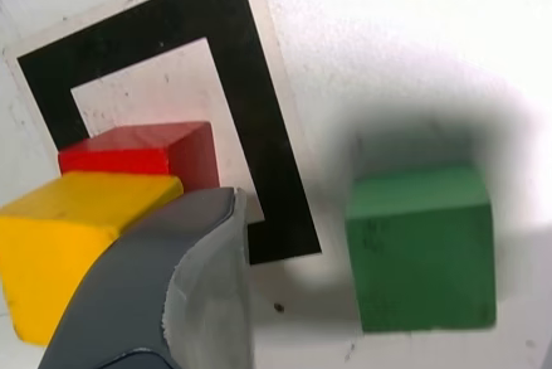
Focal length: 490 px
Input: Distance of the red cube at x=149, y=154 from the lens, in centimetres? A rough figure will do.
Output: 15 centimetres from the camera.
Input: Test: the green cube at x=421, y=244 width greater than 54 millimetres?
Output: No
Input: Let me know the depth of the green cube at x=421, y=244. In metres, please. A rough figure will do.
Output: Roughly 0.14 metres from the viewpoint.
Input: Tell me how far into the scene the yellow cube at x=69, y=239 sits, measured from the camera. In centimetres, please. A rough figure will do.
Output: It's roughly 12 centimetres from the lens.
